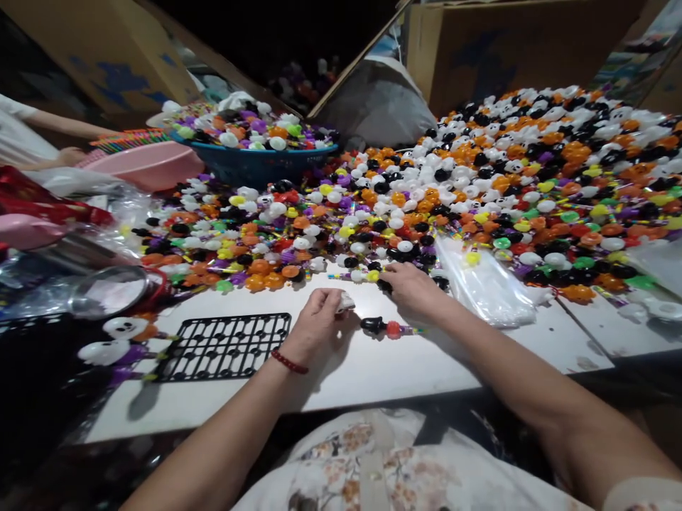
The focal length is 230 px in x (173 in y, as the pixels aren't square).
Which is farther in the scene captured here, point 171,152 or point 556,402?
point 171,152

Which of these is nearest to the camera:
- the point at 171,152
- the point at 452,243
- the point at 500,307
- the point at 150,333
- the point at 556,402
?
the point at 556,402

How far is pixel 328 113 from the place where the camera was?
0.709m

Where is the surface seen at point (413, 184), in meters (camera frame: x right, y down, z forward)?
(0.183, -0.234, 0.537)

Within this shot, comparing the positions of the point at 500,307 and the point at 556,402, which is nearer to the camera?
the point at 556,402

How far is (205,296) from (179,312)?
5.8 centimetres

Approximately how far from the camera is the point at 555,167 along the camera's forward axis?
18.16 inches

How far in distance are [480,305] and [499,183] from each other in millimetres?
393

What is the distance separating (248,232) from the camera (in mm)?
496

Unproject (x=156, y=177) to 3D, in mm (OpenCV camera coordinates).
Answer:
(-583, -335, 825)

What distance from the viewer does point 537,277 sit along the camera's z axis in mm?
390

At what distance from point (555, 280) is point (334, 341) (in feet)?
1.447

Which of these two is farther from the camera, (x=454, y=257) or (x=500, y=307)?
(x=454, y=257)

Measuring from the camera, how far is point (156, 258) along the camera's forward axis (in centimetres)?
56.5

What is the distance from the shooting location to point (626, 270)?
1.076 feet

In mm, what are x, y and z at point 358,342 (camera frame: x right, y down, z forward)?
(33, 199, 385)

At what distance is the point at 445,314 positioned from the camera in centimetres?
29.8

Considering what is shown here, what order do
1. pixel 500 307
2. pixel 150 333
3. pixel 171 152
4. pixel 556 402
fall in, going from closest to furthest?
1. pixel 556 402
2. pixel 500 307
3. pixel 150 333
4. pixel 171 152

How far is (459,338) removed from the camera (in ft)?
0.939

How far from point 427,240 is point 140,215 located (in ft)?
2.496

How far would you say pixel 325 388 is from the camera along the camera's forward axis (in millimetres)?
343

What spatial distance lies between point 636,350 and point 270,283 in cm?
65.2

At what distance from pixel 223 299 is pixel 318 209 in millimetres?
320
